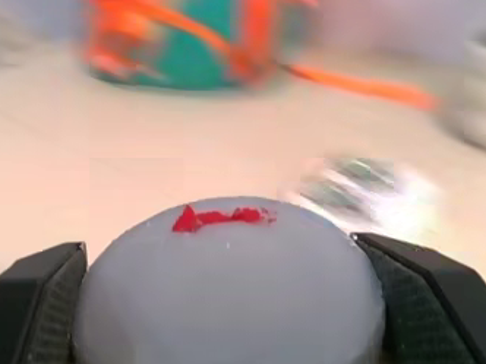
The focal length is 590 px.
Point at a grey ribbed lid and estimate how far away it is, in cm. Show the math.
Location: (227, 336)
Edge pixels: (75, 328), (382, 328)
Size in the image = 382 − 75 = 307 px
Actual size ≈ 4.4 cm
Depth = focal length × actual size ÷ size in the image = 590 × 4.4 ÷ 307 = 8.5 cm
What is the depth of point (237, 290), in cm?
8.5
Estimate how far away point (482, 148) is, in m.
0.485
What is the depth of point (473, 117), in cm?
48.1
